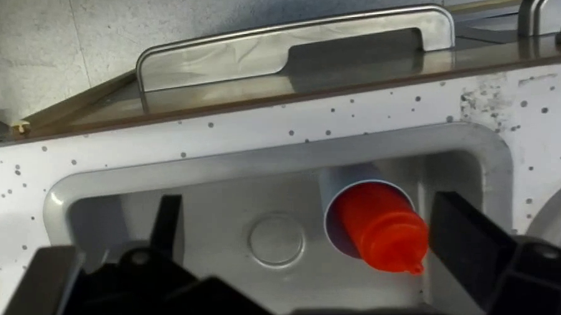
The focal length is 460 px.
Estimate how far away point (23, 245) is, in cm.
27.3
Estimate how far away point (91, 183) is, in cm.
25.2
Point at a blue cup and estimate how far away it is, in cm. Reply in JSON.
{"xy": [346, 173], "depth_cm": 25.5}
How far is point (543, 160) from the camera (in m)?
0.223
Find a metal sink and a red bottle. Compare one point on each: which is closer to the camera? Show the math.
Metal sink: pixel (269, 160), depth: about 23.9 cm
Red bottle: pixel (388, 226), depth: about 21.7 cm
Depths: 21.7 < 23.9
Answer: red bottle
